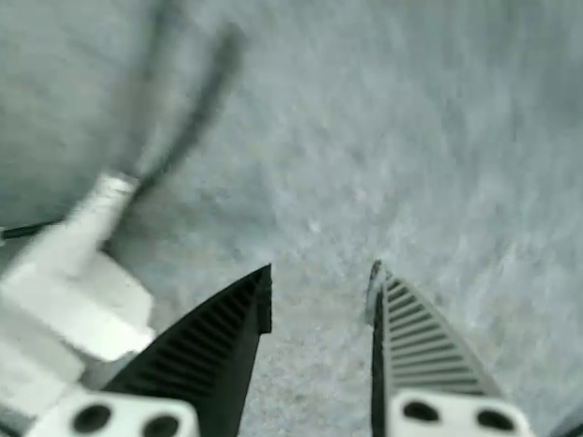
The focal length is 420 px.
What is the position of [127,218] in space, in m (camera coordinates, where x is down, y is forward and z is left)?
(0.000, 0.160, 0.062)

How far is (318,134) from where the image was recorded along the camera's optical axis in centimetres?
14.5

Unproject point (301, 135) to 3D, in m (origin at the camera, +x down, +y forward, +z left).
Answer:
(-0.028, 0.145, -0.004)

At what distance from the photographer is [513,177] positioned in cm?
15.1

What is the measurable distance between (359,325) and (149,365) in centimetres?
10.9

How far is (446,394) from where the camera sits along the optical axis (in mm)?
78

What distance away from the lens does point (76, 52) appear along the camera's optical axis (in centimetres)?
13.5

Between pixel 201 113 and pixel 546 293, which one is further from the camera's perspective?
pixel 546 293

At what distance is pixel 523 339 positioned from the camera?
0.598 feet

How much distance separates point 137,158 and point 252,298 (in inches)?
2.80

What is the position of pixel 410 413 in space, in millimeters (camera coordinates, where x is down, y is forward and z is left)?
(35, 76, -21)

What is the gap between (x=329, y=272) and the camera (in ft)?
0.551

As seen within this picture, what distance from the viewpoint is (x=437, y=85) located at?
13.8 centimetres

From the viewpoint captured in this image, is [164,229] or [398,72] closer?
[398,72]

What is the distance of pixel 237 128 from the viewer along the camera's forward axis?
14.5 centimetres

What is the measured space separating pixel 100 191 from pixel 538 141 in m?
0.145

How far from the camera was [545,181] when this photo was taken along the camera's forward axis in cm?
15.2

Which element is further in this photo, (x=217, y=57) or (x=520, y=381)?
(x=520, y=381)

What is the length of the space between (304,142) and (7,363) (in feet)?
0.482

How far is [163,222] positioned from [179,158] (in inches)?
1.05

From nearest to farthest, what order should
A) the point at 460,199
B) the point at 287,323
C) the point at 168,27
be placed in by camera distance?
the point at 168,27
the point at 460,199
the point at 287,323

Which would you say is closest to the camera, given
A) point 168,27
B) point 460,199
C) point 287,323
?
point 168,27

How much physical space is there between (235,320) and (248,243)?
60 mm
